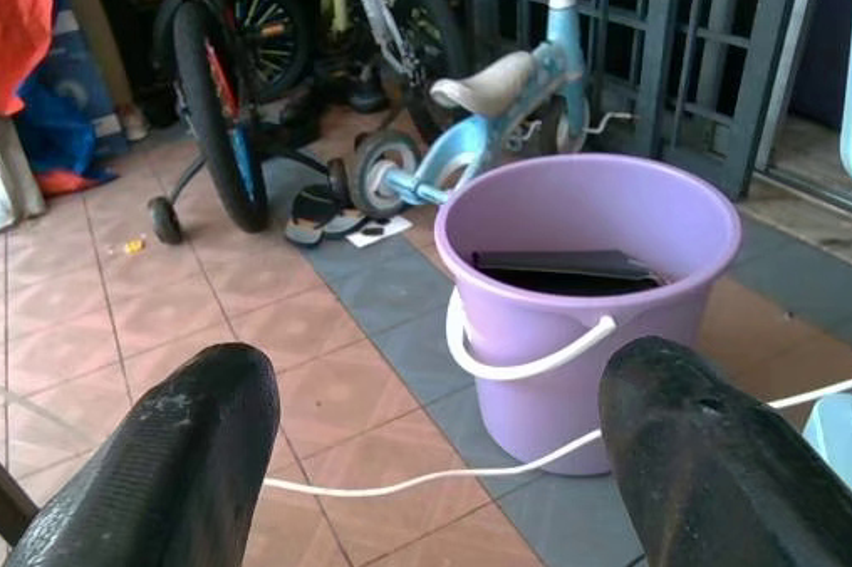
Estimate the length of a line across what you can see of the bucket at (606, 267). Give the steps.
Physical size: about 36.1 cm
Opposite edges: (450, 346), (732, 205)
Apparent size = sqrt((732 - 450)^2 + (346 - 205)^2) = 315 px
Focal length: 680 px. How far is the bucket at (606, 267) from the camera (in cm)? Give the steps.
Distance = focal length * physical size / apparent size = 680 * 36.1 / 315 = 77.9 cm
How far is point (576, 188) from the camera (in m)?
0.904
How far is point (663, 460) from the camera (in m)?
0.081
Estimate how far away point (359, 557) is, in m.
0.844
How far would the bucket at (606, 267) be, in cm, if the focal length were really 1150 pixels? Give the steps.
Distance = focal length * physical size / apparent size = 1150 * 36.1 / 315 = 131.8 cm
